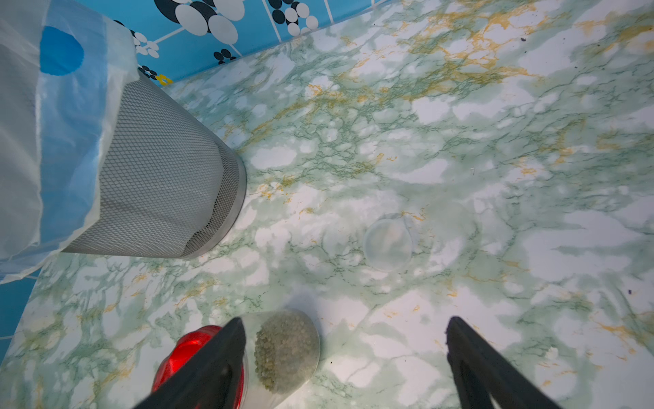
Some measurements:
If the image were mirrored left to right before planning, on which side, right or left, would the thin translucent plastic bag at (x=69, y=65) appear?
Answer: Right.
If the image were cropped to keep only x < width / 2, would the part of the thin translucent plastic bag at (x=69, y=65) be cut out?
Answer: No.
